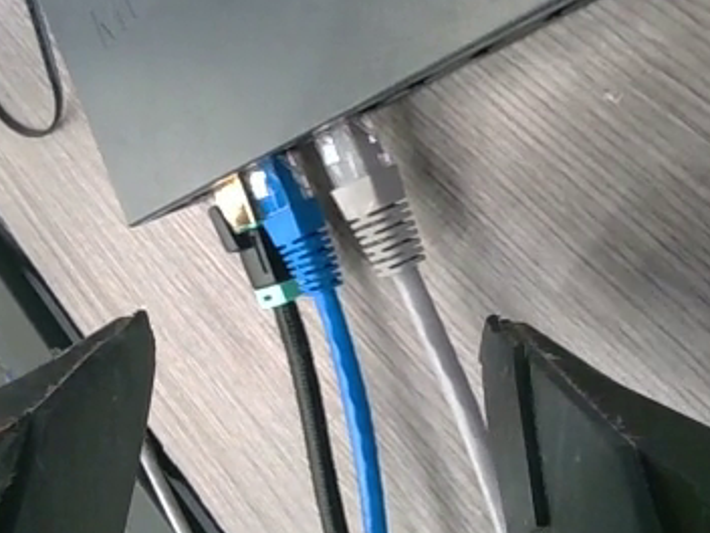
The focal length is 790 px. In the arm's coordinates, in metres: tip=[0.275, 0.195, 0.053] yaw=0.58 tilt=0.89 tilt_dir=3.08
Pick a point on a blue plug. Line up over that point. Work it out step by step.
Blue plug: at (293, 235)
Where the gripper would land: (413, 292)
Error right in the image ≈ -0.036 m
Error up in the image ≈ 0.004 m
Image right, in the arm's axes = (cos(yaw), sin(yaw)) = (cos(0.58), sin(0.58)) = (0.836, 0.548)
Image up, in the arm's axes = (-sin(yaw), cos(yaw)) = (-0.548, 0.836)
Move = error right × image right + error up × image up = -0.036 × (0.836, 0.548) + 0.004 × (-0.548, 0.836) = (-0.032, -0.016) m
Goal = tip + move = (0.275, 0.195) + (-0.032, -0.016) = (0.243, 0.179) m
Distance to move = √((-0.032)² + (-0.016)²) = 0.036 m
Lined up before moving (within 0.02 m)? 0.036 ≥ 0.02, so no
